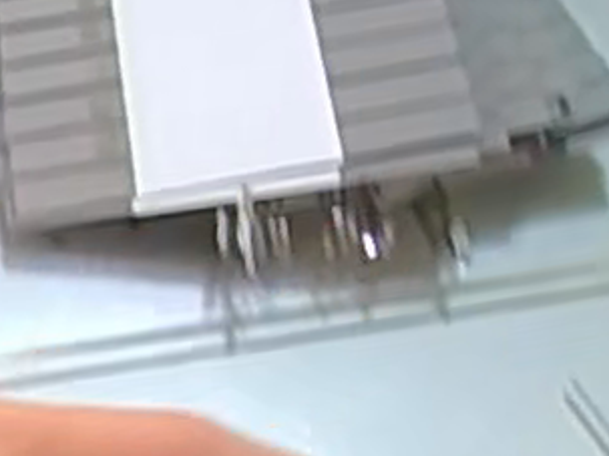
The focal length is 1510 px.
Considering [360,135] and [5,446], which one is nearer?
[5,446]

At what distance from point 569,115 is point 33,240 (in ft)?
0.312

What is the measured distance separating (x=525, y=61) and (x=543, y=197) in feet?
0.081

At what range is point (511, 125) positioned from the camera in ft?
0.845

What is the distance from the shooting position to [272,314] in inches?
10.08

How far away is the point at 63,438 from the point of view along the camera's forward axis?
191 millimetres

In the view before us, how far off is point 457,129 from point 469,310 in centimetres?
3.3

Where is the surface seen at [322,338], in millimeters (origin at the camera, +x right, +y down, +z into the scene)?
(3, 19, 258)

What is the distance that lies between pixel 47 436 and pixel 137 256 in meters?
0.068

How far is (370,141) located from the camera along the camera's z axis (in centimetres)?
25.1

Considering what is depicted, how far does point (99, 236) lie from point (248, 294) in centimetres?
2.7

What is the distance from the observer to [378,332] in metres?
0.261

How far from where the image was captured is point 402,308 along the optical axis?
26.2 cm

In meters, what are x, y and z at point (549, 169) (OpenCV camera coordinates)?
(0.043, -0.010, 0.270)

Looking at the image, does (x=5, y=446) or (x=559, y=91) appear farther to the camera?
(x=559, y=91)

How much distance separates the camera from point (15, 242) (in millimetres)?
252

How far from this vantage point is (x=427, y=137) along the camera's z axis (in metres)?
0.251

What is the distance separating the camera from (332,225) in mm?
257

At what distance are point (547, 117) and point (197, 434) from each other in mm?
100

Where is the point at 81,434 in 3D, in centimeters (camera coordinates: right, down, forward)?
(-2.8, 2.6, 19.1)
